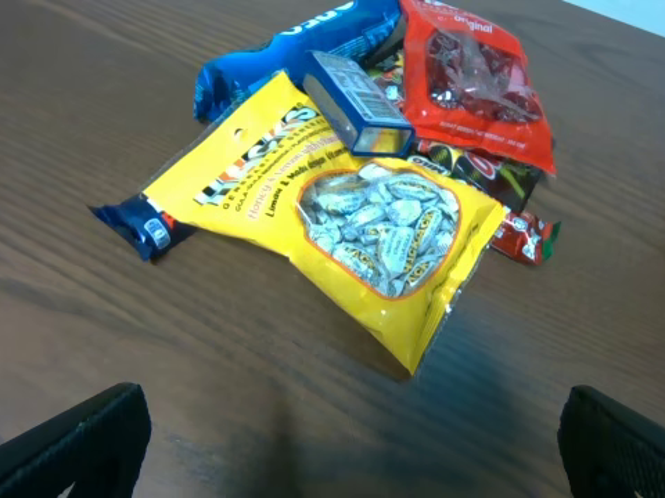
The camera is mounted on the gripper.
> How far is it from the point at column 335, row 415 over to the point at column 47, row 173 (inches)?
distance from the point at column 335, row 415 to the point at column 47, row 173 is roughly 8.0 inches
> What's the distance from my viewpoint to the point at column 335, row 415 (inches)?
From where the picture was taken, the point at column 335, row 415 is about 7.8 inches away.
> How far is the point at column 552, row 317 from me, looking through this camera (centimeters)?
From the viewpoint of this photo, the point at column 552, row 317 is 24.5 centimeters away.
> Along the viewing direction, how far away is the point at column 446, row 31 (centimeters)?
In this image, the depth of the point at column 446, row 31 is roughly 29.5 centimeters.
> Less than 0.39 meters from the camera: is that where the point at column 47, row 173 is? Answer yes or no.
Yes
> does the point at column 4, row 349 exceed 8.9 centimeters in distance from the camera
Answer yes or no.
Yes
